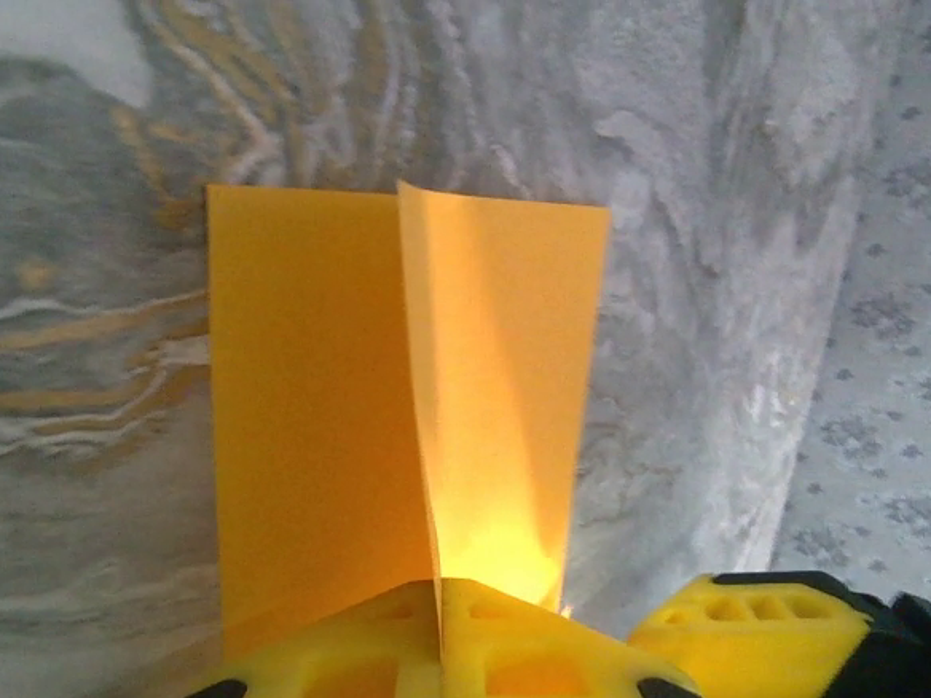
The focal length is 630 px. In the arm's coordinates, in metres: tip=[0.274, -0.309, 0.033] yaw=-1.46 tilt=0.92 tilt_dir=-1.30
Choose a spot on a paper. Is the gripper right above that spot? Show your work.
Paper: at (400, 338)
Going straight down, the gripper lands at: (367, 579)
Offset right in the image ≈ 0.009 m
Offset up in the image ≈ 0.038 m
Image right, in the arm's axes = (cos(yaw), sin(yaw)) = (cos(-1.46), sin(-1.46)) = (0.111, -0.994)
Image up, in the arm's axes = (-sin(yaw), cos(yaw)) = (0.994, 0.111)
Move = offset right × image right + offset up × image up = 0.009 × (0.111, -0.994) + 0.038 × (0.994, 0.111) = (0.039, -0.005) m
New position = tip + move = (0.274, -0.309) + (0.039, -0.005) = (0.313, -0.314) m
Distance to move = √(0.039² + (-0.005)²) = 0.039 m
Lined up (within 0.02 m)? 0.039 ≥ 0.02, so no
